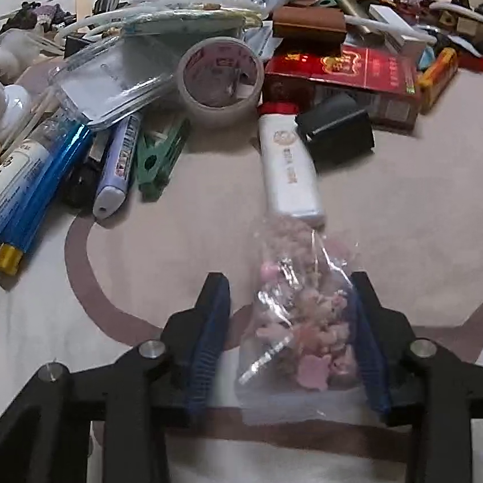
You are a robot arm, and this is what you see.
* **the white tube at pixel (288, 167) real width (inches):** 1
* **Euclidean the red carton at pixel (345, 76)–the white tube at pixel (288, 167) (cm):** 7
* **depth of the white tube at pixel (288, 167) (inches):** 6
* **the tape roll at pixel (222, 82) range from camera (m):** 0.18
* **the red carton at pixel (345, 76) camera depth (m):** 0.18
